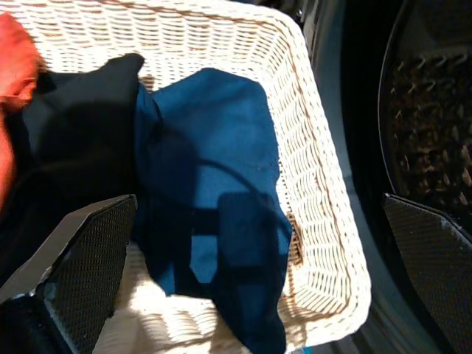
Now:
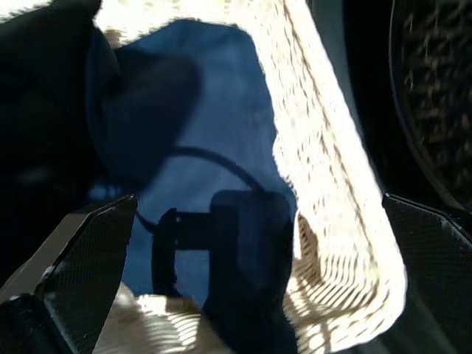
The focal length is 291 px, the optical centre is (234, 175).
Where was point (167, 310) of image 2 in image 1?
[188, 307]
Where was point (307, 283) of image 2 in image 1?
[297, 292]
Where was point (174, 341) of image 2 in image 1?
[194, 331]
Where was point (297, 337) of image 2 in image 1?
[286, 333]
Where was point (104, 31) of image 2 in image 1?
[143, 76]
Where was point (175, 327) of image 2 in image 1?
[195, 320]
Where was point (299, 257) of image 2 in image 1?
[292, 270]
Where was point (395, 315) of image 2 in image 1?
[360, 322]
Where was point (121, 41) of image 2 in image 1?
[156, 87]
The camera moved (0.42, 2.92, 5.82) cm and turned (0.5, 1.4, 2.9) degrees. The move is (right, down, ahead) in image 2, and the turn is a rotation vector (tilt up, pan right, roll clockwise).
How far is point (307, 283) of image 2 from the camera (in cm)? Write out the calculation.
Same point in image 1: (297, 292)
Lens distortion: small
With the camera's turn undone = (297, 292) rotated by (-0.5, -1.4, -2.9) degrees = (296, 291)
Disparity in x = 296 - 307 = -11 px
Pixels from centre = 296 - 234 = 62 px
Depth = (focal length * move right - pixels from centre * move ahead) / disparity = (291 * 0.42 - 62 * 5.82) / (-11) = (122.22 - 360.84) / (-11) = -238.62 / (-11) = 21.7 cm
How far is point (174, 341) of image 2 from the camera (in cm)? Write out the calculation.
Same point in image 1: (194, 331)
Lens distortion: small
With the camera's turn undone = (194, 331) rotated by (-0.5, -1.4, -2.9) degrees = (195, 337)
Disparity in x = 195 - 174 = 21 px
Pixels from centre = 195 - 234 = -39 px
Depth = (focal length * move right - pixels from centre * move ahead) / disparity = (291 * 0.42 - (-39) * 5.82) / 21 = (122.22 - (-226.98)) / 21 = 349.2 / 21 = 16.6 cm
